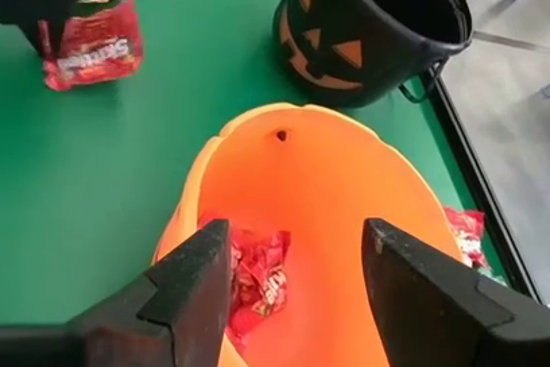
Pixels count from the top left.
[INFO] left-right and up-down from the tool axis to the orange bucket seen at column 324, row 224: right: 0.040m, then down: 0.097m
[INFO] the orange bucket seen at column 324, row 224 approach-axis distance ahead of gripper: 0.194m
